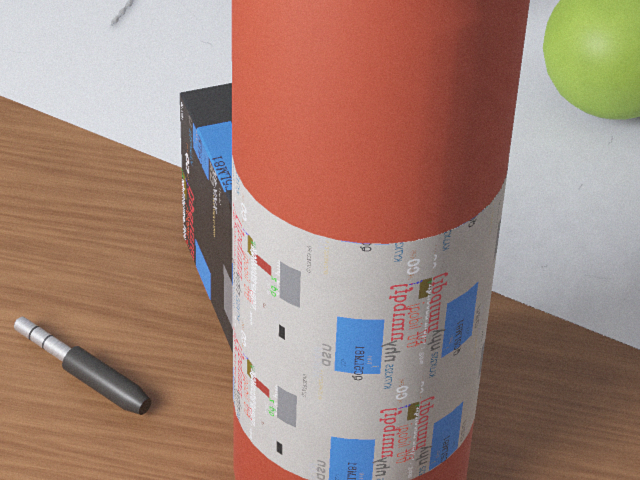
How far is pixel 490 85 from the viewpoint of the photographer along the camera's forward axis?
0.515 metres

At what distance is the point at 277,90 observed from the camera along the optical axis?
0.515 meters

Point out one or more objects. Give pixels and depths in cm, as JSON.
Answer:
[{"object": "plug", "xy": [89, 369], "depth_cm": 69.5}]

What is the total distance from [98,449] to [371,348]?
154 mm

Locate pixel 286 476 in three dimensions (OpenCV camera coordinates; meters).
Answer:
(-0.012, 0.082, 0.626)

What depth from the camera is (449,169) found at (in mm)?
527

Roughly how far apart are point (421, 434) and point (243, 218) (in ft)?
0.334

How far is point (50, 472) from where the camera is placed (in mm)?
670

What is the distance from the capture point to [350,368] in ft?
1.895

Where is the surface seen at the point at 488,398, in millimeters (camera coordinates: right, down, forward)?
(66, 62, 704)

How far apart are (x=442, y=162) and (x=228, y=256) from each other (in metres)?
0.180

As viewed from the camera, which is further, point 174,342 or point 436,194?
point 174,342

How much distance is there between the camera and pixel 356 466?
61.1 cm

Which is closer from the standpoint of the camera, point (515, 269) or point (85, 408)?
point (85, 408)

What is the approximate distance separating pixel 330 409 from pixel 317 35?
0.493 feet

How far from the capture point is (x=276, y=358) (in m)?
0.589

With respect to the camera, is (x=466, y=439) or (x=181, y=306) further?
(x=181, y=306)

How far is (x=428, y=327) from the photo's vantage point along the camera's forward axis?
1.873 feet
